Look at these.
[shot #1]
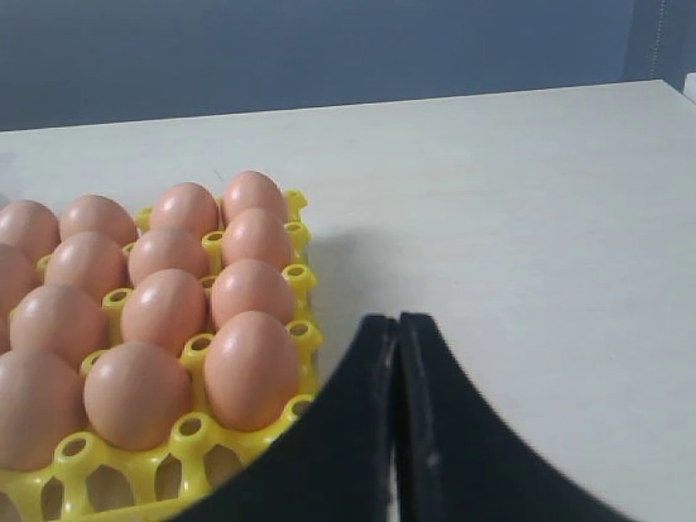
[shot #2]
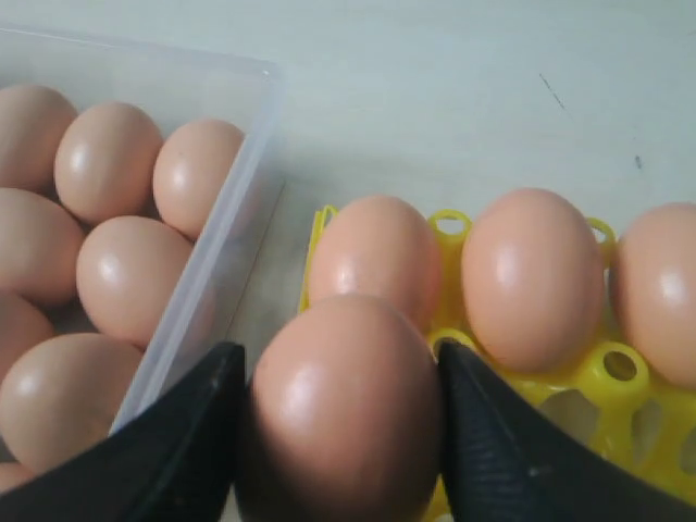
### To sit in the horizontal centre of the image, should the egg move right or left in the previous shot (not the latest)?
right

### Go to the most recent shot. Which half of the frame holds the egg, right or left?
right

